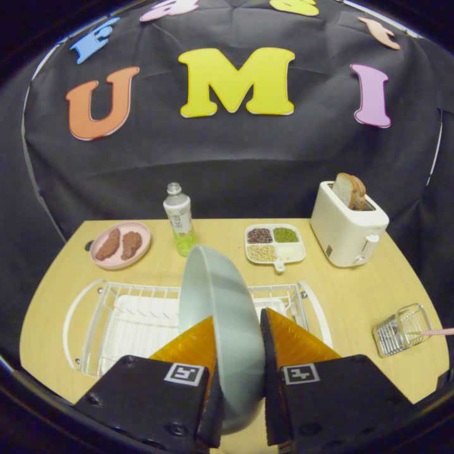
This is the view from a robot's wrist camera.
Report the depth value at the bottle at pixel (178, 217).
approx. 46.9cm

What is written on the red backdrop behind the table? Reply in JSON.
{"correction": "The backdrop is black, not red", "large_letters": "UMI"}

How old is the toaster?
I can't tell the toaster's age from a photo.

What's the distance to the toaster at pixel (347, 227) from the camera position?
approx. 43.4cm

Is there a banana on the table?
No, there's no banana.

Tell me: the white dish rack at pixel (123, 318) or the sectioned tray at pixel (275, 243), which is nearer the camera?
the white dish rack

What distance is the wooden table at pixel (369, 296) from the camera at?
approx. 42.2cm

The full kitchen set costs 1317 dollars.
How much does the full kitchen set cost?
The full kitchen set costs 1317 dollars.

